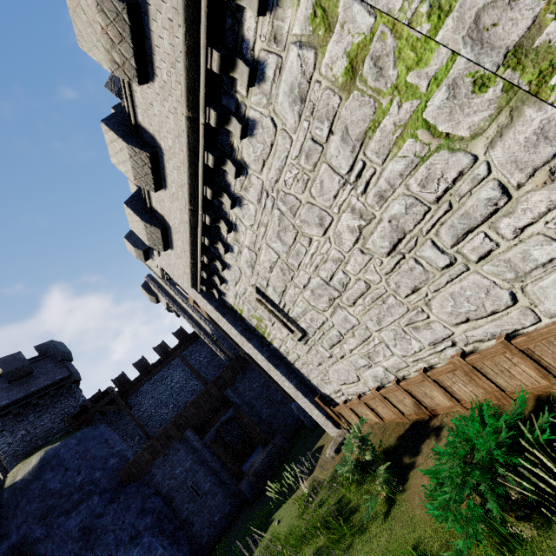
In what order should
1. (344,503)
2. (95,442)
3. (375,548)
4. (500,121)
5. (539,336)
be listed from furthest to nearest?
(95,442)
(344,503)
(375,548)
(539,336)
(500,121)

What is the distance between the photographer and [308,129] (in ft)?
16.0

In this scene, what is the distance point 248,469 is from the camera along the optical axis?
603 inches

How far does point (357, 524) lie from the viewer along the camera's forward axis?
6.02 m

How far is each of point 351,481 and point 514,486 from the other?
4497 millimetres

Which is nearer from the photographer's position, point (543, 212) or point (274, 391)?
point (543, 212)

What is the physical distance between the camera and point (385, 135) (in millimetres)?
4141

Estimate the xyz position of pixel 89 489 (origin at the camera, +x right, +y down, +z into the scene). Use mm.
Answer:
(-9118, 10255, 13477)

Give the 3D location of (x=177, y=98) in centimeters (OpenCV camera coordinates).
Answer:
(-213, -380, 589)

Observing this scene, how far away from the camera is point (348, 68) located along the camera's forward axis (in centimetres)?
396

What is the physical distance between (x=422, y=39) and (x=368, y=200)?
7.11 ft

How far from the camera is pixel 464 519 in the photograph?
3691 millimetres

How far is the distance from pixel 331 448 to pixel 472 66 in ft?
33.8

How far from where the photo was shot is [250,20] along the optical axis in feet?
14.7

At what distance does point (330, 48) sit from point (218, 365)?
24530mm

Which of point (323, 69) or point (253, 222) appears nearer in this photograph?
point (323, 69)

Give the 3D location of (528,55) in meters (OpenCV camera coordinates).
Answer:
(2.55, -2.27, 2.83)

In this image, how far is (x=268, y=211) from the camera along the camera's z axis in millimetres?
6766

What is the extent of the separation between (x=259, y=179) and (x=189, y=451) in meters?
15.5

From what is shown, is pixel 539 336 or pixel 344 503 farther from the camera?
pixel 344 503

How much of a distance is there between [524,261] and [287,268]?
484 cm

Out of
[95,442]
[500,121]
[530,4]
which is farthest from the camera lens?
[95,442]

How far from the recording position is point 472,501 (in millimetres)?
3885
